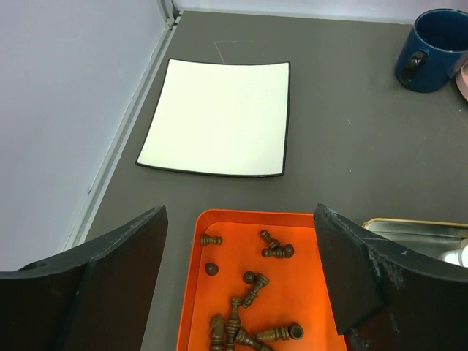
[request] Work out which of the orange tray at (220, 219) and the white sheet at (220, 118) is closer to the camera.
[reply] the orange tray
[request] Is the white sheet at (220, 118)'s width bigger than 9 cm?
[reply] yes
[request] What distance separates the blue mug at (432, 47) from the camera?
[reply] 38.3 cm
